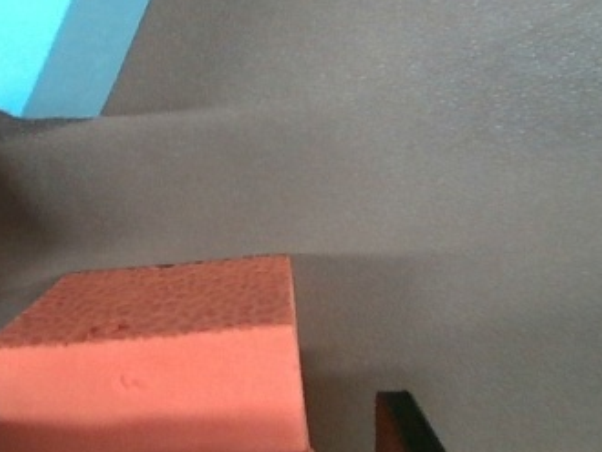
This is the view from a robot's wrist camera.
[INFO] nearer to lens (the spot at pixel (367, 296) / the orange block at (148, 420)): orange block at (148, 420)
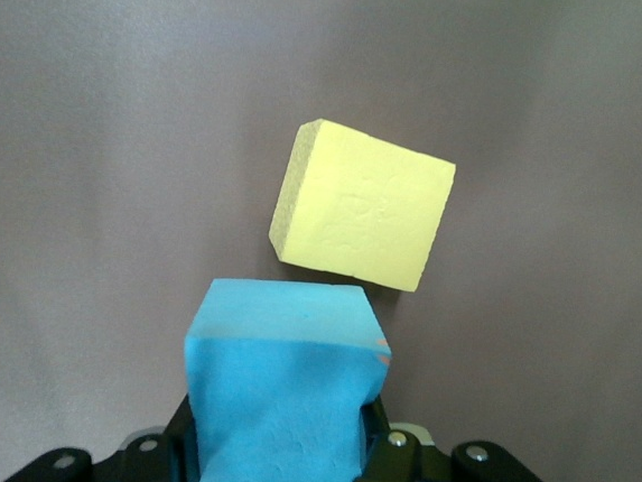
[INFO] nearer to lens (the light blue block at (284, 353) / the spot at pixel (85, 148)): light blue block at (284, 353)
